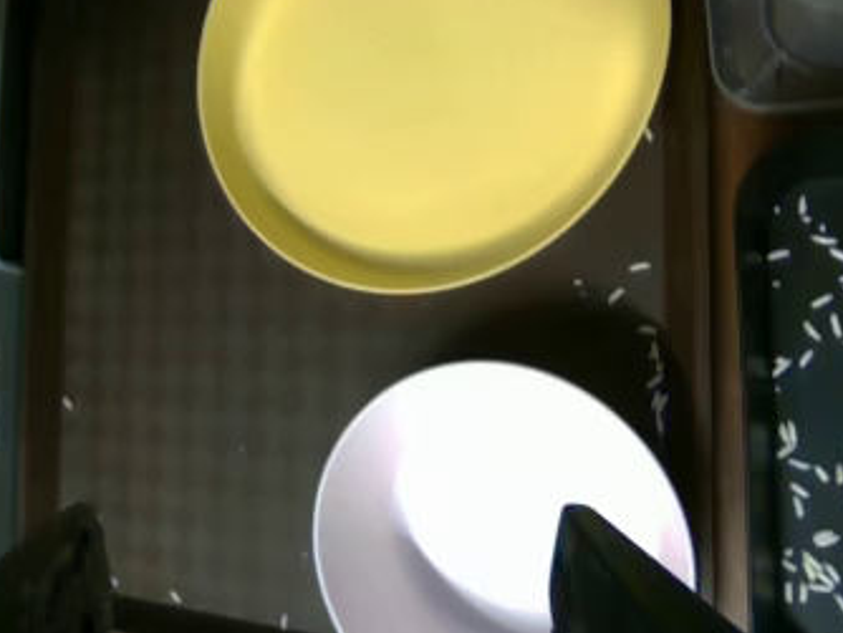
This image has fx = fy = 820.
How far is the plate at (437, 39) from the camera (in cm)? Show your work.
Real size: about 18.5 cm
Opposite edges: (200, 59), (665, 59)
Size in pixels = 665 - 200 = 465 px
Distance from the camera = focal length * real size / size in pixels = 820 * 18.5 / 465 = 32.6 cm
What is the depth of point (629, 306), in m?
0.285
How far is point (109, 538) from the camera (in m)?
0.380
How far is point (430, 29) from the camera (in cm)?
32.4
